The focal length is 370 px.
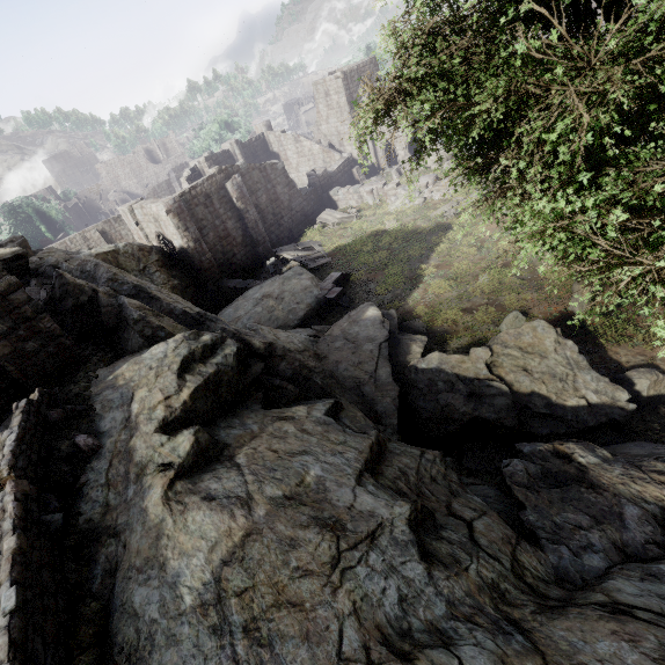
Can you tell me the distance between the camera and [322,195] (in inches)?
1299

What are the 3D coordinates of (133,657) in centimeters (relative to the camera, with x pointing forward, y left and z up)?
(377, 200, -325)

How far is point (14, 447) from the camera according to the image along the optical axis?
5.37 m

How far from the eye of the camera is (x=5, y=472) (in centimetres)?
507

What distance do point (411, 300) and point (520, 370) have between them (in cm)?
808

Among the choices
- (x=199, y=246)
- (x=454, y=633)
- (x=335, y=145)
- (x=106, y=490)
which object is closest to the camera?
(x=454, y=633)

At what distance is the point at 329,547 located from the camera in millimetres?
3958

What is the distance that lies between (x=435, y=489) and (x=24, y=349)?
8.64m

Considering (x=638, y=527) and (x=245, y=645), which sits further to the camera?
(x=638, y=527)

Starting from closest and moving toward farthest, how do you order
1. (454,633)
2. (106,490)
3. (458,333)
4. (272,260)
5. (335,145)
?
(454,633) → (106,490) → (458,333) → (272,260) → (335,145)

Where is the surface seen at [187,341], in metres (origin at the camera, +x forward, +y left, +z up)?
(8.50, 3.38, -0.18)

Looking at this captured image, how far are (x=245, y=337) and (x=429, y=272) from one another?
1117 centimetres

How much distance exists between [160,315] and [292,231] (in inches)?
871

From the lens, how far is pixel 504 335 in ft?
33.9

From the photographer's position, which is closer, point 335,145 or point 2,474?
point 2,474

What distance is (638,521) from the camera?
494cm

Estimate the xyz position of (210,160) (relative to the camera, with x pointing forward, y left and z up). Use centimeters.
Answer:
(3279, 1113, 1570)

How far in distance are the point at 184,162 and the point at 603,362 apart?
60.8 m

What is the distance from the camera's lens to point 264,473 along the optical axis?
5.25 m

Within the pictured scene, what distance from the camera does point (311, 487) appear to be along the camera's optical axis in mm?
4912

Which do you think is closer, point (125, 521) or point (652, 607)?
point (652, 607)

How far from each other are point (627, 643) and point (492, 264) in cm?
1592

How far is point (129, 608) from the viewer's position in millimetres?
4120
